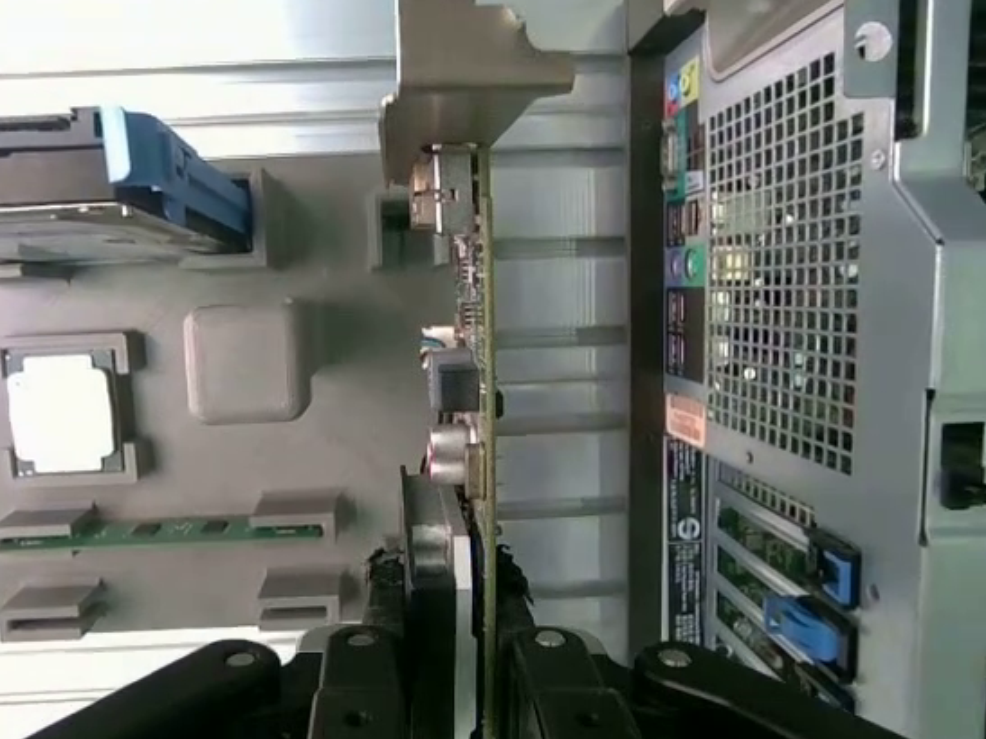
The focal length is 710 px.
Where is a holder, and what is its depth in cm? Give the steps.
Pixel: (249, 366)
Edge pixels: (186, 368), (309, 358)
Span in pixels = √((309 − 186)² + (368 − 358)²) = 123 px
Real span ≈ 3.0 cm
Depth = focal length × real span / span in pixels = 710 × 3.0 / 123 = 17.3 cm
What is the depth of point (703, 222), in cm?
26.4
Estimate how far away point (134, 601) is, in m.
0.322
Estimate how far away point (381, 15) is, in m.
0.304
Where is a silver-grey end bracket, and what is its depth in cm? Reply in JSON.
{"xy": [464, 78], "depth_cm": 10.8}
